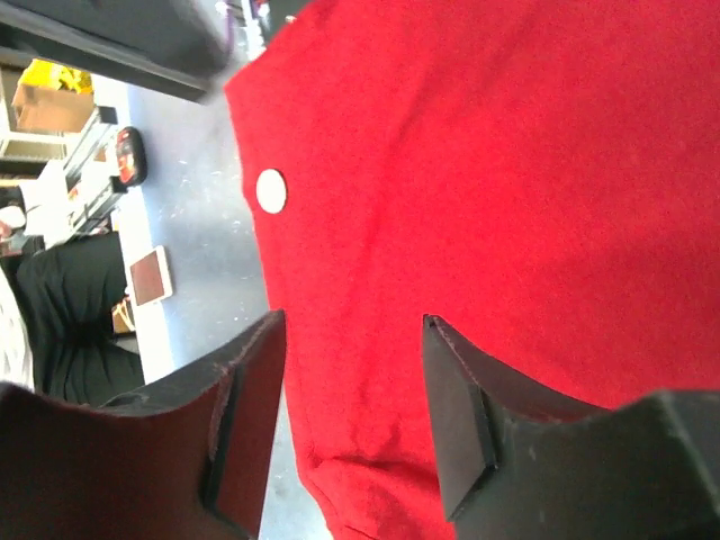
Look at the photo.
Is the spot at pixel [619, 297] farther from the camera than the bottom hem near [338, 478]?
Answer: no
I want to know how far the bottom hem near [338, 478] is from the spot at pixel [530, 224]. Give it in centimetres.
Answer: 27.3 cm
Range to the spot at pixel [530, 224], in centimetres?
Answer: 27.1 cm
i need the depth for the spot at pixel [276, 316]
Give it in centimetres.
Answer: 13.3 cm
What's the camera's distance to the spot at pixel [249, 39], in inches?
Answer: 17.5 in
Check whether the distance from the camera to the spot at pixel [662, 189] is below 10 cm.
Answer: no
